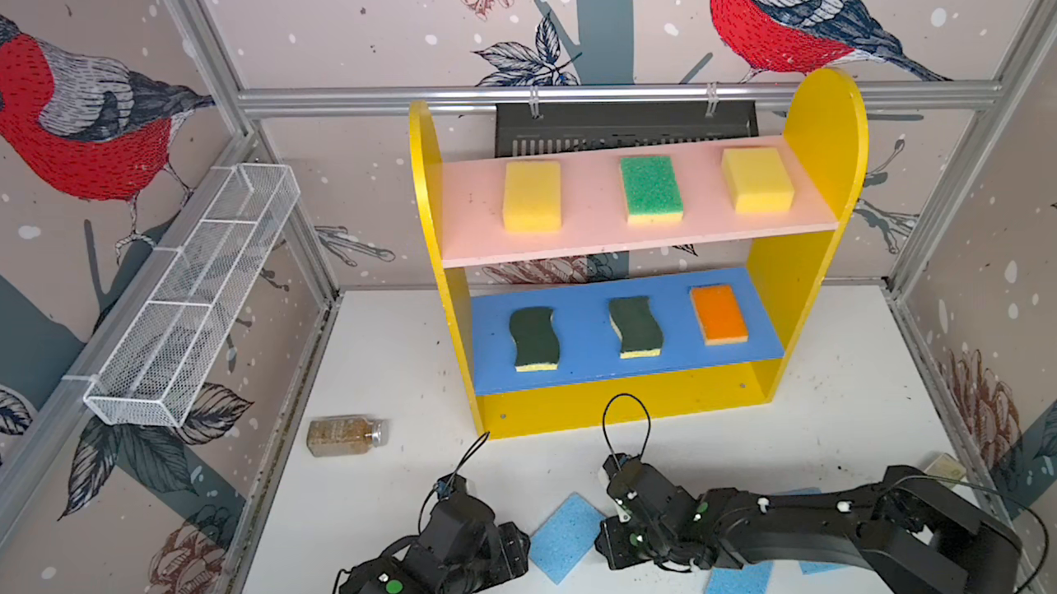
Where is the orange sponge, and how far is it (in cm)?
(721, 321), 96.7 cm
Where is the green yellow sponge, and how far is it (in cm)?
(652, 197), 73.9 cm
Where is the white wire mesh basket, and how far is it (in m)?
(152, 376), 0.708 m
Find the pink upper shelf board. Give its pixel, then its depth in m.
(592, 204), 0.758 m
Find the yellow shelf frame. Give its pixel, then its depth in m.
(838, 141), 0.685 m
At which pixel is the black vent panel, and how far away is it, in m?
(522, 130), 0.956 m
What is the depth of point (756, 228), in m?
0.741
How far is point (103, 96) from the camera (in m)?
0.718
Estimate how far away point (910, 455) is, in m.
0.977
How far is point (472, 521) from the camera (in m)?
0.637
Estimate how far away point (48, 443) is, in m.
0.593
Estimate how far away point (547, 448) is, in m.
0.997
